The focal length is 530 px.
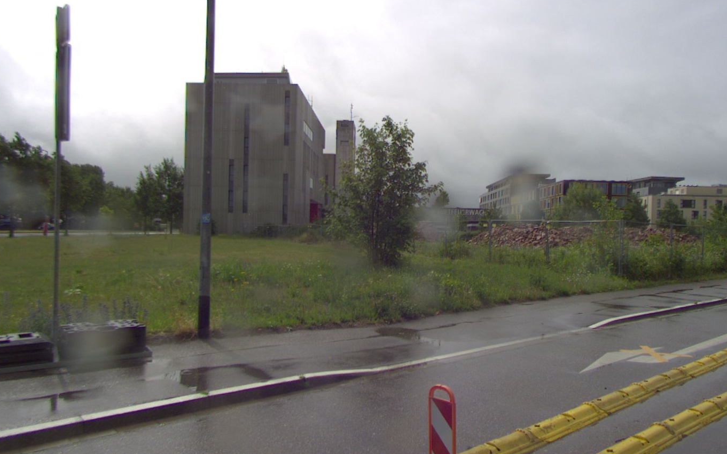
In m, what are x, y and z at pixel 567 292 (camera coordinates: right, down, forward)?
(5.03, 1.56, 13.11)

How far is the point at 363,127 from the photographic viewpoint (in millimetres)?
18825

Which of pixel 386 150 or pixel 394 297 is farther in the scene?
pixel 386 150

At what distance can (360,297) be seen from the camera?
10534 millimetres

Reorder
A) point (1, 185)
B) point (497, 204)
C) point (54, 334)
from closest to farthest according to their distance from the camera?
point (54, 334) → point (1, 185) → point (497, 204)

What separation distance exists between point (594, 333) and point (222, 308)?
601cm

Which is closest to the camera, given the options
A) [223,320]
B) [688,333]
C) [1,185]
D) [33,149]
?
[223,320]

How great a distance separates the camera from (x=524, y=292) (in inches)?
478

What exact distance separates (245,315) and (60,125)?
3563 millimetres

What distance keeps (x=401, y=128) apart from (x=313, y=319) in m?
11.6

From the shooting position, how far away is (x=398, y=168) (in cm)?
1809

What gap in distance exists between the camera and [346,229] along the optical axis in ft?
61.5

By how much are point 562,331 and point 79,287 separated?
9783 mm

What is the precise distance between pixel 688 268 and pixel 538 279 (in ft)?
32.1

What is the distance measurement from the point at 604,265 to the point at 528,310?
7853 millimetres

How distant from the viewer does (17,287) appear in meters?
12.1

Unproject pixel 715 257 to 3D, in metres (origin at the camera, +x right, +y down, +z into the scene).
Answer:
(14.35, 1.21, 21.63)

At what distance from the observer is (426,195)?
740 inches

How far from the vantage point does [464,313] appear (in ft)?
33.1

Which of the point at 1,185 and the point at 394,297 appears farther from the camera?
the point at 1,185

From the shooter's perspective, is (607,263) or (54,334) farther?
(607,263)

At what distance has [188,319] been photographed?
7.43m

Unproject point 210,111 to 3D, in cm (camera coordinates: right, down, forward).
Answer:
(-199, -145, 695)
